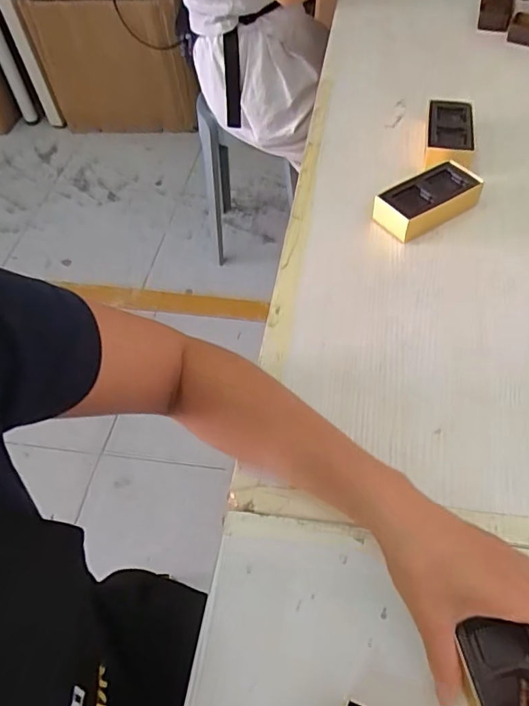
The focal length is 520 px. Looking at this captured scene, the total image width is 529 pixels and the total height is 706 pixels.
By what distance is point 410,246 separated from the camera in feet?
1.869

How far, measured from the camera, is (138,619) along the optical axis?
1.786ft

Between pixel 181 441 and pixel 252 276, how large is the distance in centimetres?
69.8

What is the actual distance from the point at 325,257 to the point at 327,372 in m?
0.160

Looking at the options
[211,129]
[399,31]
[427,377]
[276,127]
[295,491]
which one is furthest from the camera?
[211,129]

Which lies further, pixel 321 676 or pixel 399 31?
pixel 399 31

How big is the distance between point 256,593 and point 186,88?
2.117 m

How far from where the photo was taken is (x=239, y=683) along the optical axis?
0.329 m

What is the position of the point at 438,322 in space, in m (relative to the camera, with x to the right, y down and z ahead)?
(0.167, -0.028, 0.485)

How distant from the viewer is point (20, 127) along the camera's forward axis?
7.928 feet

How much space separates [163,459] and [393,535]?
3.388 feet

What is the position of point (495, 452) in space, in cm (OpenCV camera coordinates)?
(19.4, 8.3, 41.7)

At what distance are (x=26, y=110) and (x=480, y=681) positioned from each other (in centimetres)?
273.0

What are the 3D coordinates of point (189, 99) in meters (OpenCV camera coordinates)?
(-0.288, -0.991, 2.127)

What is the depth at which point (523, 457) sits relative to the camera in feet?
1.351

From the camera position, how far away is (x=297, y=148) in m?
1.276

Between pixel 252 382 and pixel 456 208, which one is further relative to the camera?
pixel 456 208

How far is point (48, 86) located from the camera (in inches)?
91.98

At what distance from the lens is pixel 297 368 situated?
0.486 m

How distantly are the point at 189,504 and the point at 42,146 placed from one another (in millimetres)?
1830

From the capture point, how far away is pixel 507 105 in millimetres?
846

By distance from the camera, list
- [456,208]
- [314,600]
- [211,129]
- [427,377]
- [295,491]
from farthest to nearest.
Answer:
[211,129] → [456,208] → [427,377] → [295,491] → [314,600]

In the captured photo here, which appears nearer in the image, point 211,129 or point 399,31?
point 399,31
